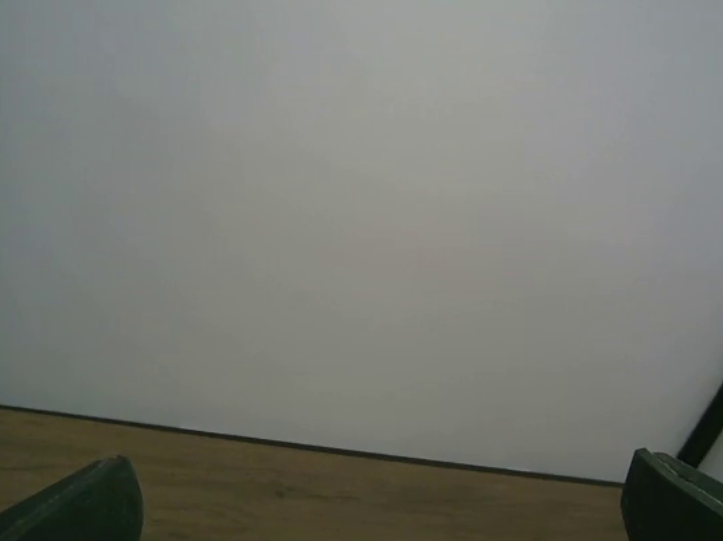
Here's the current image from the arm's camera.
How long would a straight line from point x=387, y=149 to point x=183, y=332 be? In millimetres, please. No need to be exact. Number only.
354
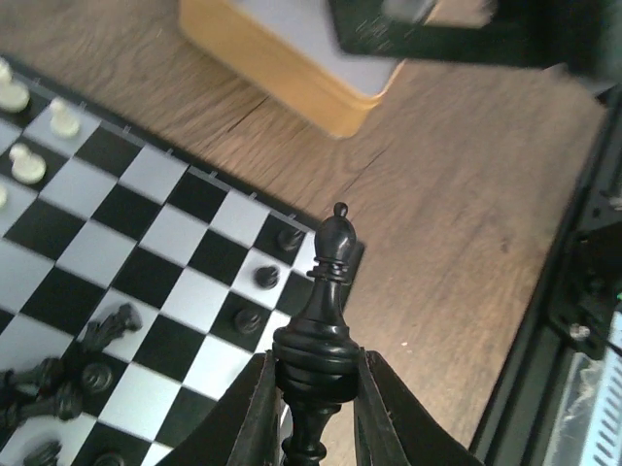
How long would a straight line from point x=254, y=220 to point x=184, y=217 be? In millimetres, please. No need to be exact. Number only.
47
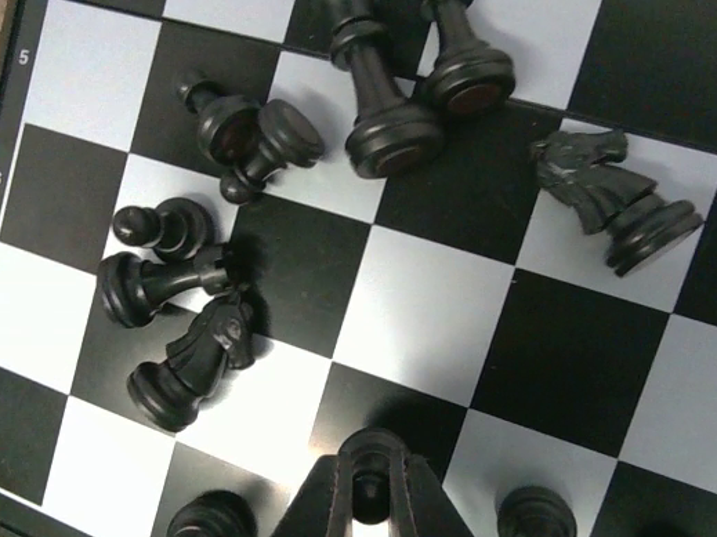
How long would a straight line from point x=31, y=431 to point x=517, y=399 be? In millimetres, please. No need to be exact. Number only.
122
